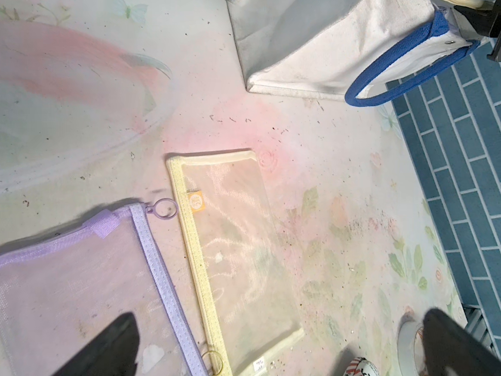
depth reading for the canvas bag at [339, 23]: 33.0 cm
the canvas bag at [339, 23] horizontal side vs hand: right
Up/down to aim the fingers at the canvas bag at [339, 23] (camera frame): up
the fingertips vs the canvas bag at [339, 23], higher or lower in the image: lower
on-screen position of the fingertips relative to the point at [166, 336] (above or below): above
